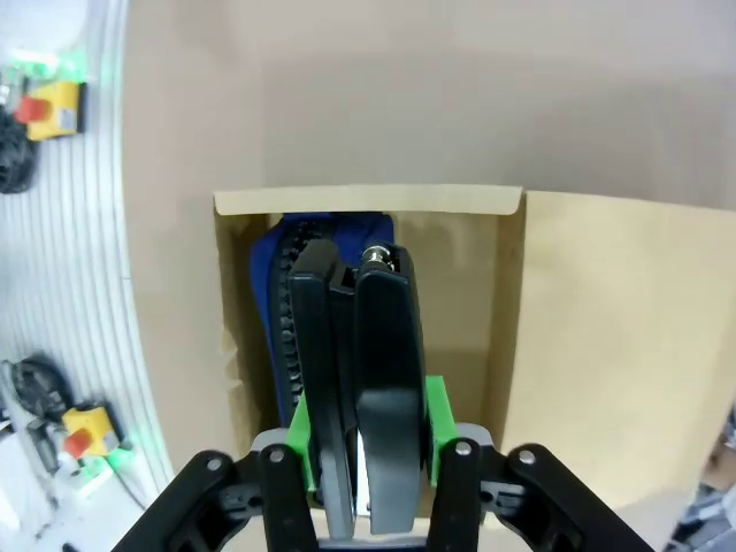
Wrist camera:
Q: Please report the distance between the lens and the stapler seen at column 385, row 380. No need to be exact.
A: 4in
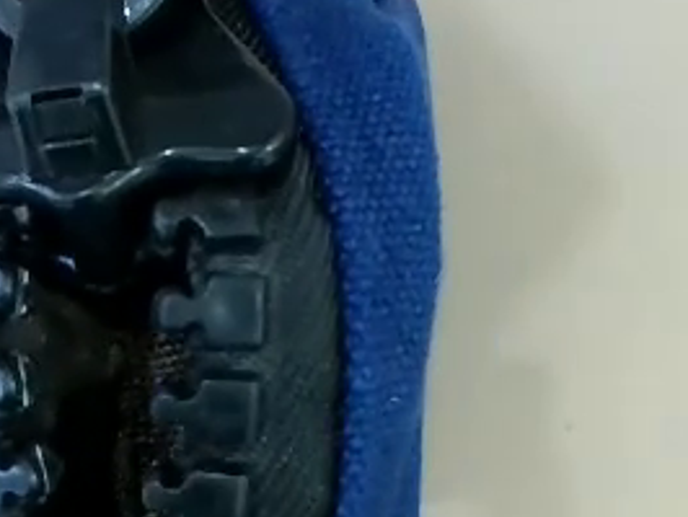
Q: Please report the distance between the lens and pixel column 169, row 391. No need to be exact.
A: 3in
